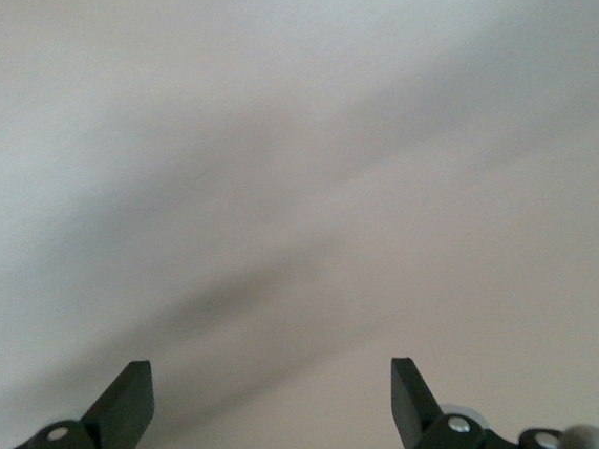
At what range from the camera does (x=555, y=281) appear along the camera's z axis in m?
0.341

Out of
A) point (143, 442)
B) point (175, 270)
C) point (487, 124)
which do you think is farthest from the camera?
point (143, 442)

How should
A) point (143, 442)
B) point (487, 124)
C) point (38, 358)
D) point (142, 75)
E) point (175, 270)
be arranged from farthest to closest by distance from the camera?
point (143, 442) > point (38, 358) > point (175, 270) > point (487, 124) > point (142, 75)

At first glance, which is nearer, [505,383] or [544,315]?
[544,315]

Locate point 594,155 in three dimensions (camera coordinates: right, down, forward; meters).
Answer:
(0.222, -0.052, 0.301)

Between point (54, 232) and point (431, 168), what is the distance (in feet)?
0.922

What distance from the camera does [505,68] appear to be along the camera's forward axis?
0.273 metres

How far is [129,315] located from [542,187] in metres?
0.339

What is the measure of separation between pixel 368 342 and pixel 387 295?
0.158ft

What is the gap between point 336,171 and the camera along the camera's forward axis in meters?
0.293

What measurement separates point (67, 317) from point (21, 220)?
85mm

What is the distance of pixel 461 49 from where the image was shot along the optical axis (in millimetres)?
267

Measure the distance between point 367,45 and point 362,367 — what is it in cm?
26.3

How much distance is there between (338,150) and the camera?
11.32 inches

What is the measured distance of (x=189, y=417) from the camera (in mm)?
369

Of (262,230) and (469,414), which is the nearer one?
(262,230)

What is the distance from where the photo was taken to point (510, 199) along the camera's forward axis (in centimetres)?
31.0

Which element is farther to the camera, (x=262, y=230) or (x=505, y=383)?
(x=505, y=383)

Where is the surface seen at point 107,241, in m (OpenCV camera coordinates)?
(-0.143, 0.013, 0.302)

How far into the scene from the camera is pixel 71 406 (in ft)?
1.166

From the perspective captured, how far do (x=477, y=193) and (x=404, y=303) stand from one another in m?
0.107

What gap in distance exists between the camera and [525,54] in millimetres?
271

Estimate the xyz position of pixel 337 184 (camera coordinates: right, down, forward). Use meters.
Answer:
(0.028, -0.030, 0.297)
